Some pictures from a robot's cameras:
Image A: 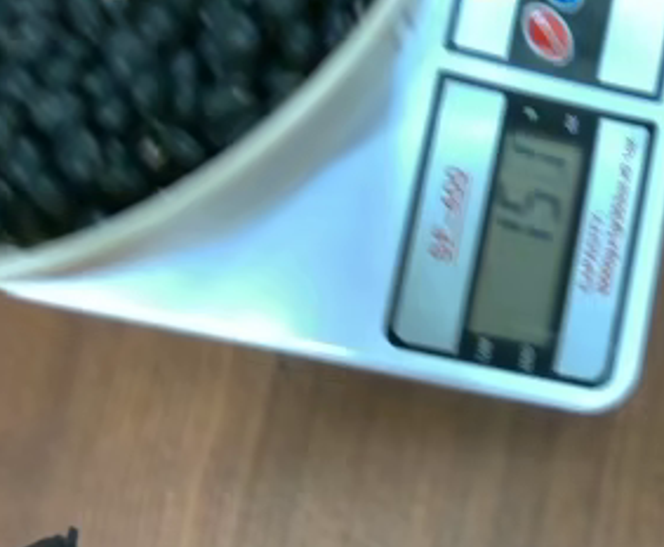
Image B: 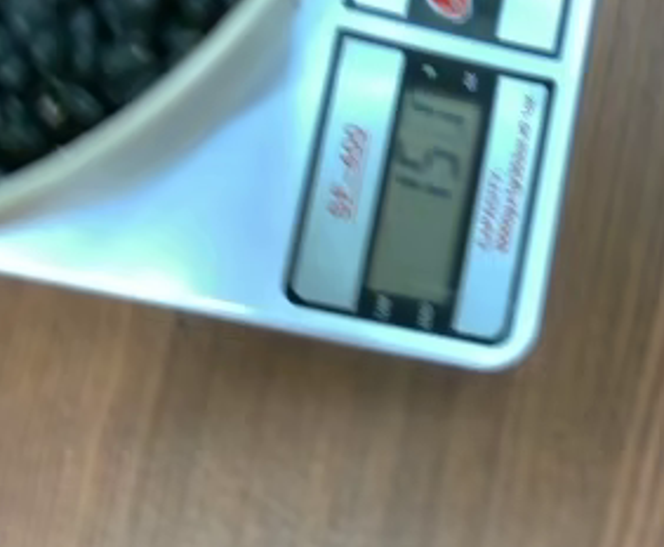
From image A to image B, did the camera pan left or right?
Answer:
Right
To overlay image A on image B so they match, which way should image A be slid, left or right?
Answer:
Left
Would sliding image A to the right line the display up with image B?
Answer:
No
